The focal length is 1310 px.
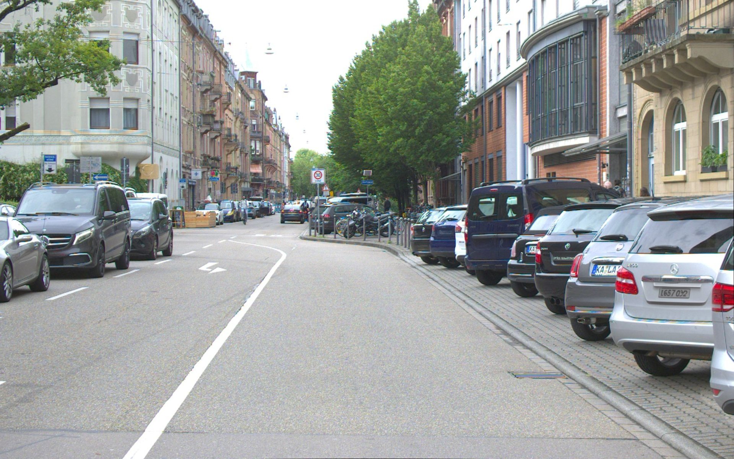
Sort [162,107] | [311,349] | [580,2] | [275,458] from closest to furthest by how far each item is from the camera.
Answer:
[275,458]
[311,349]
[580,2]
[162,107]

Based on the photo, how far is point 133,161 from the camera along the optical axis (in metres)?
73.9

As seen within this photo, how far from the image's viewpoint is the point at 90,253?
82.4ft

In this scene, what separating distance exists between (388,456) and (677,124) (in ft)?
86.4

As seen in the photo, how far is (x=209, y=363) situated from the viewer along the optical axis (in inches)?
488

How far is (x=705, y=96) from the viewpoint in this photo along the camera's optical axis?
1191 inches

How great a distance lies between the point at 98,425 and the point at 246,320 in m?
8.02

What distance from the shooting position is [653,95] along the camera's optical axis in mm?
36994

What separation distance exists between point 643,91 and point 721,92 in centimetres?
893

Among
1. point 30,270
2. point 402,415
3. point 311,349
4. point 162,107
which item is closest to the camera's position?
point 402,415

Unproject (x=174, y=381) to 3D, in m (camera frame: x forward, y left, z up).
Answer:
(11.21, 1.62, -1.34)

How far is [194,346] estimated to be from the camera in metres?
13.9

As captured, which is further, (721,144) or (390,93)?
(390,93)

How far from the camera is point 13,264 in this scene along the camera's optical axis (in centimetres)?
1935

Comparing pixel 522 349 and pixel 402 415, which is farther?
pixel 522 349

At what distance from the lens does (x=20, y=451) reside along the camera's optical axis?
8.03 m

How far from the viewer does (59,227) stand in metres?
24.8

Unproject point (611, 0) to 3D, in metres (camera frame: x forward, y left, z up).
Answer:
(42.75, -8.07, 7.28)

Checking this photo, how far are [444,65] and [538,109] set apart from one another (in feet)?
32.9

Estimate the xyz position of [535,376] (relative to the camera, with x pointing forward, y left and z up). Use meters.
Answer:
(12.23, -1.59, -1.40)

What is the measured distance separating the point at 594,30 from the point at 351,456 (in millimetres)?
36546

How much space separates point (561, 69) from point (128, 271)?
76.2 ft

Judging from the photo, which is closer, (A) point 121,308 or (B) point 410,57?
(A) point 121,308
